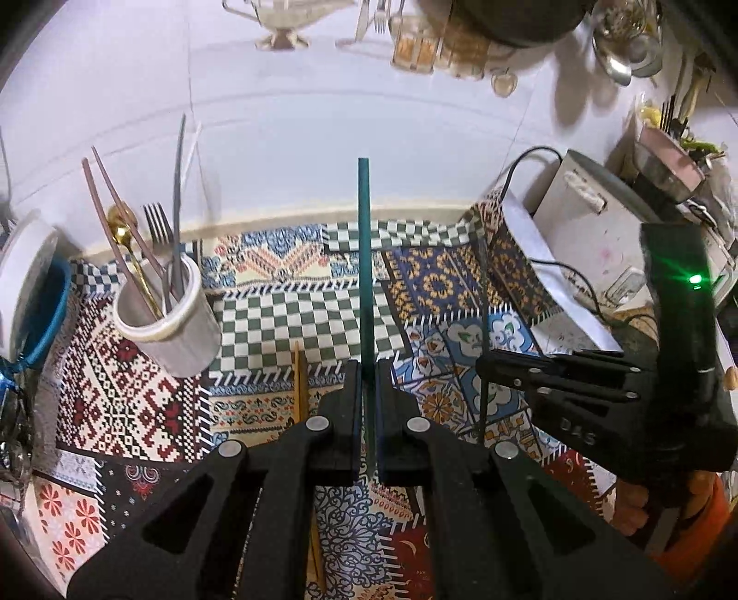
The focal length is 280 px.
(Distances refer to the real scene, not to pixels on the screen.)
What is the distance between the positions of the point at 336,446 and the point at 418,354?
0.228 metres

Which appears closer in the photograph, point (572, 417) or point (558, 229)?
point (572, 417)

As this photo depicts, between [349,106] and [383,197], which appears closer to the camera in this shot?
[349,106]

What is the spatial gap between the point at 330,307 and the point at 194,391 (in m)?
0.175

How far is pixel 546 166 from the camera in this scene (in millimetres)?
402

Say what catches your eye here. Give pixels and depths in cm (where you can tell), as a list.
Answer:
- white tiled wall [322,115]: 26.8 cm
- green chopstick [364,258]
- white appliance [576,203]: 30.9 cm
- white cup [170,327]: 17.3 cm
- patterned mat [276,323]: 29.2 cm

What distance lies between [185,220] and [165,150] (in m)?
0.104

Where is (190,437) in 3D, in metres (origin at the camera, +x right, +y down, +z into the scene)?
(-0.165, 0.129, 0.199)

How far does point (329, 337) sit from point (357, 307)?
0.053m

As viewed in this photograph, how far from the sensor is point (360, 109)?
0.897ft

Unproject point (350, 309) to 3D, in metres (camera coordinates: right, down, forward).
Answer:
(-0.022, 0.013, 0.320)

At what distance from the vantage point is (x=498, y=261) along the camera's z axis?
37.8cm

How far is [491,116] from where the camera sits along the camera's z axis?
31.2cm

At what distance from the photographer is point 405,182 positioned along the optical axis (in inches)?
14.78

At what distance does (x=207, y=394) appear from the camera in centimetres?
22.9

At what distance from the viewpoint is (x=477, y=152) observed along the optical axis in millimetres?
359

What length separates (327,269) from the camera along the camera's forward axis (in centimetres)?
35.3
